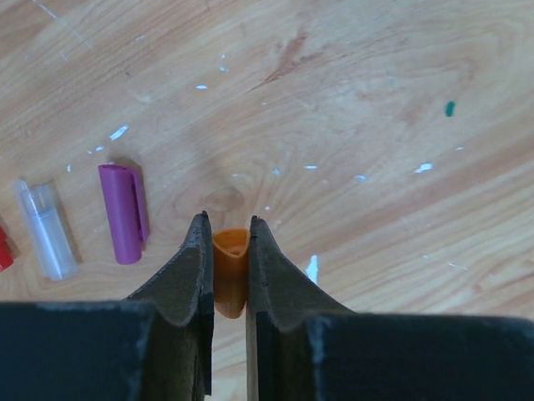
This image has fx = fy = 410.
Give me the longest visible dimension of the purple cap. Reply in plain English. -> Measured along its longest side, the purple cap is about 41 mm.
